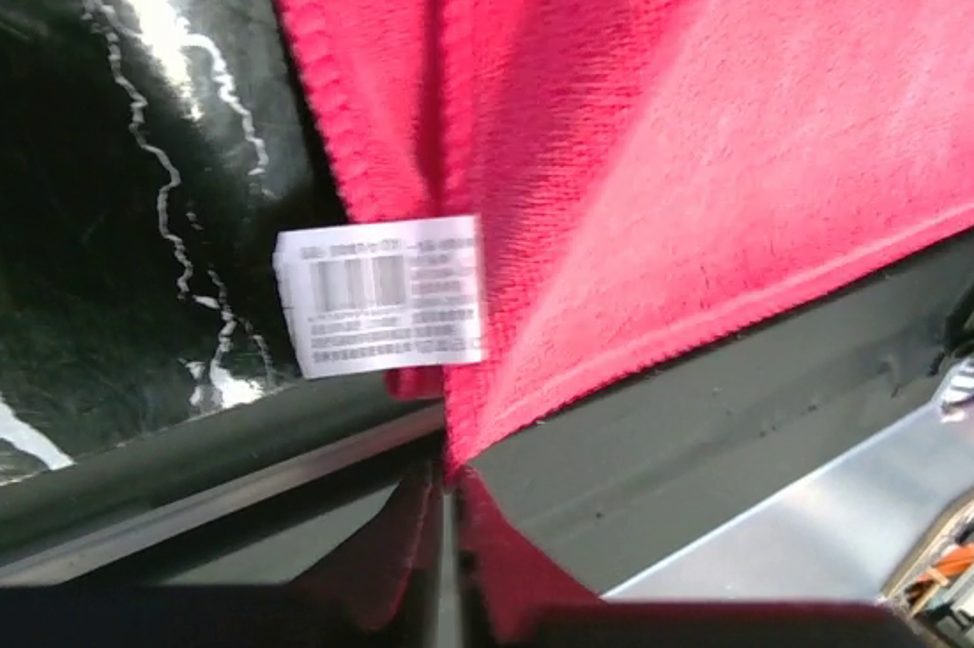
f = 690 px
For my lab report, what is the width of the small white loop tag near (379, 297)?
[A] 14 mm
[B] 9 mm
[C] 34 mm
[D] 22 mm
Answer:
[C]
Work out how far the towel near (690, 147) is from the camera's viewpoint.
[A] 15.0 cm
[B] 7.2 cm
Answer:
[A]
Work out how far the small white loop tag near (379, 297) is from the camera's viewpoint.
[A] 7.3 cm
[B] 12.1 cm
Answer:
[B]
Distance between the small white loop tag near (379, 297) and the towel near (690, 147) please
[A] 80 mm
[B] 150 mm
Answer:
[A]
